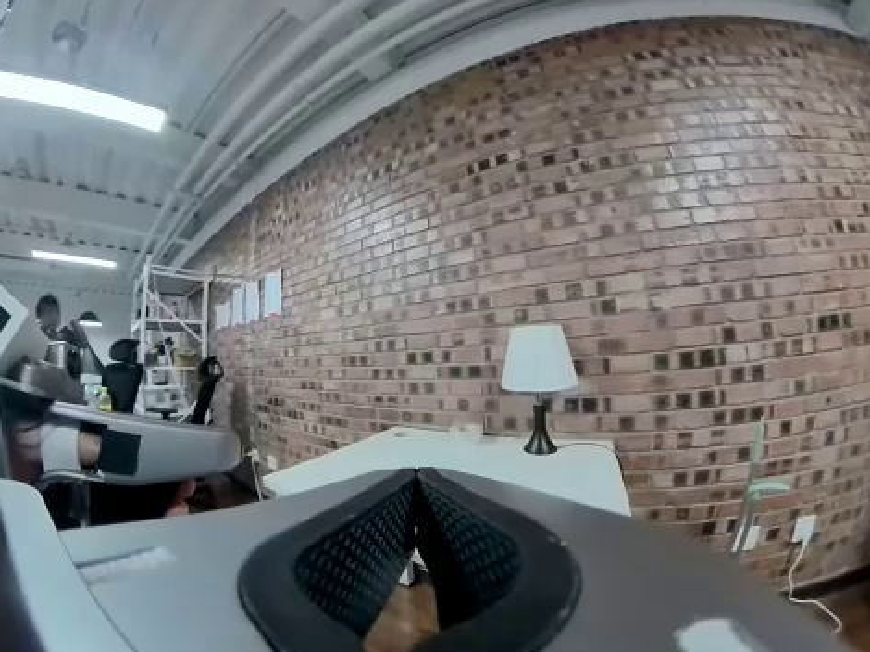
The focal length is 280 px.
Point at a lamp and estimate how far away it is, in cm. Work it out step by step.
Location: (537, 363)
Edge pixels: (504, 388), (571, 388)
Size in pixels = 571 - 504 = 67 px
Actual size ≈ 17.0 cm
Distance from the camera = focal length * actual size / size in pixels = 280 * 17.0 / 67 = 71.0 cm
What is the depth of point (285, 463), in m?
1.543
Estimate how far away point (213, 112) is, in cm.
156.5
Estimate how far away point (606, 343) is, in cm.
73.7
